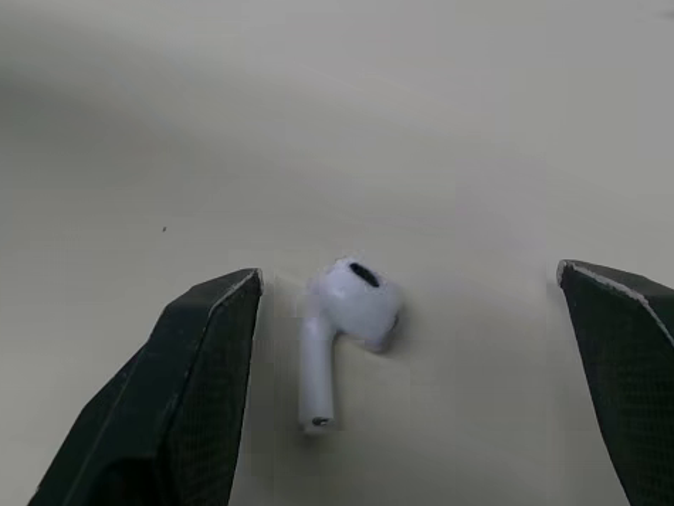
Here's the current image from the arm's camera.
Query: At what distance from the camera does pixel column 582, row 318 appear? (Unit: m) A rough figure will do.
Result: About 0.09 m
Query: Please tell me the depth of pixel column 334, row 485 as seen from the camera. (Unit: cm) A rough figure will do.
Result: About 10 cm
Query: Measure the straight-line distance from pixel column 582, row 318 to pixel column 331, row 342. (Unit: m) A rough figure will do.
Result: About 0.05 m
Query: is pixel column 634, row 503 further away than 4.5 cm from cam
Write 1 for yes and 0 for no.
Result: 1
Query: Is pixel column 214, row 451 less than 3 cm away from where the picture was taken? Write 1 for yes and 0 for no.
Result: 0
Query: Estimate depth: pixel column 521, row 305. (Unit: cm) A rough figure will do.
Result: About 12 cm
